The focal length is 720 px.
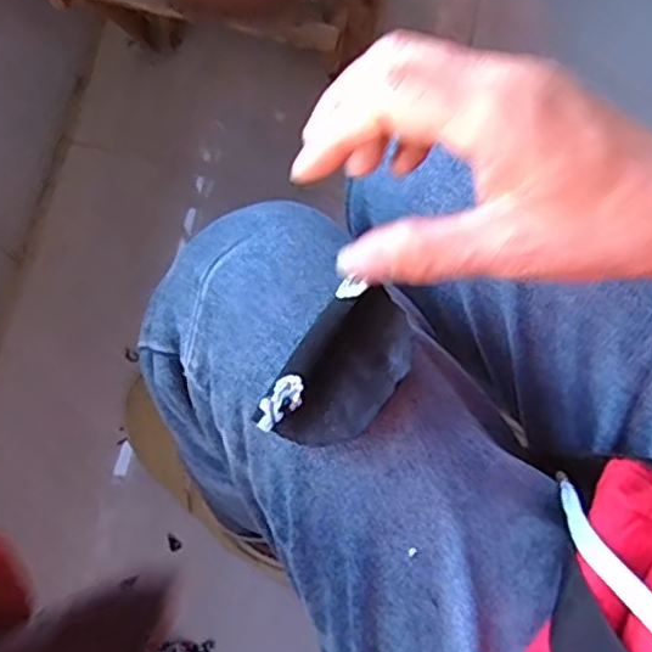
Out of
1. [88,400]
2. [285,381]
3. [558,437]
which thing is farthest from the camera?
[88,400]

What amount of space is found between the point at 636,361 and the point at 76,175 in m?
0.66

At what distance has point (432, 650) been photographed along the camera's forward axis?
31.9 centimetres

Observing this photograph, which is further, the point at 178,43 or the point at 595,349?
the point at 178,43

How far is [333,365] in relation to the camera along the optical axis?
31.6cm

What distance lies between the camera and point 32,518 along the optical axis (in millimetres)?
746

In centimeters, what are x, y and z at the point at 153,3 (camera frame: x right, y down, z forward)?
(-14.3, -26.8, 58.6)

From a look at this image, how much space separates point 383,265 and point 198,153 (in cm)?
68.8

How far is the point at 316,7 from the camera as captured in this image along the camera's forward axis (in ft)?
1.93

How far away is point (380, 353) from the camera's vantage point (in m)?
0.32

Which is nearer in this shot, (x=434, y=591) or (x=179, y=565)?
(x=434, y=591)

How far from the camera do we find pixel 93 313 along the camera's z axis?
2.708 feet

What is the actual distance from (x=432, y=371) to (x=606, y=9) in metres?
1.03

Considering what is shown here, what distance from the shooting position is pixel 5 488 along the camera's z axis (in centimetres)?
74.8

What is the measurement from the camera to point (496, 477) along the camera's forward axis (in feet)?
1.13

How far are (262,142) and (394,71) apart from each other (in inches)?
26.93

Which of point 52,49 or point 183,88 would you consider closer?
point 52,49

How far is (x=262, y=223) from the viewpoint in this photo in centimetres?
33.9

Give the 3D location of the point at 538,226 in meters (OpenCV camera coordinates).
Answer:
(0.067, -0.032, 0.228)

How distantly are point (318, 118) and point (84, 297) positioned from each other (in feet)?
2.05

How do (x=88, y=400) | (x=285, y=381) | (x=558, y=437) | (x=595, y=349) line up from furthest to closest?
1. (x=88, y=400)
2. (x=558, y=437)
3. (x=595, y=349)
4. (x=285, y=381)

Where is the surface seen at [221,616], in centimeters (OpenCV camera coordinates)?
(-10.6, 29.4, 73.0)

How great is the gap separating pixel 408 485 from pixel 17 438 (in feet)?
1.93
